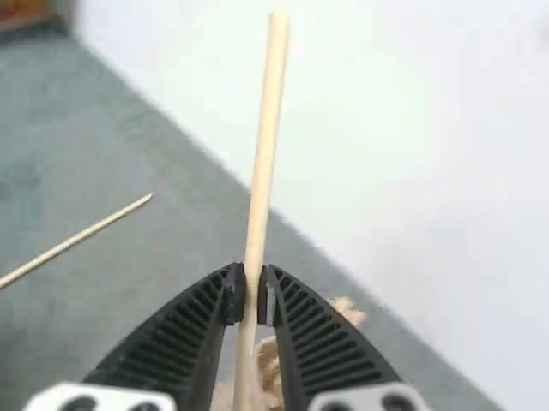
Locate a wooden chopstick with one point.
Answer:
[262,136]

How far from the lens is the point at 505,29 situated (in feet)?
1.008

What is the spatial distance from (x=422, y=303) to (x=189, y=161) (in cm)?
36.3

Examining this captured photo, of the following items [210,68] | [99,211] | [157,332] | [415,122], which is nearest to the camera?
[157,332]

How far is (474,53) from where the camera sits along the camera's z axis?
12.92 inches

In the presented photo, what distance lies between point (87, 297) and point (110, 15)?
0.365 metres

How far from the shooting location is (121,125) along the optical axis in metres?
0.507

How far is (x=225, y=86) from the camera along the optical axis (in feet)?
1.566

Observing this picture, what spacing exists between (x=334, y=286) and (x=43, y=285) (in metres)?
0.329

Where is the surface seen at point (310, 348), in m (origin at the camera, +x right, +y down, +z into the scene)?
(0.006, 0.032, 0.088)

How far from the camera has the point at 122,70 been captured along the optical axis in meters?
0.547

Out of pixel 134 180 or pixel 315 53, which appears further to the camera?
pixel 134 180

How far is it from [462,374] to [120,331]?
0.439 m

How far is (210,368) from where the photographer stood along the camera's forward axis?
0.091 meters

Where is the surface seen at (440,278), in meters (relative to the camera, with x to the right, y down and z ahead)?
(0.192, 0.089, 0.472)

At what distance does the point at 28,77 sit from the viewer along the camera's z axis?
48.5 centimetres

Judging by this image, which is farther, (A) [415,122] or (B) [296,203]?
(B) [296,203]

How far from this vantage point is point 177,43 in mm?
479
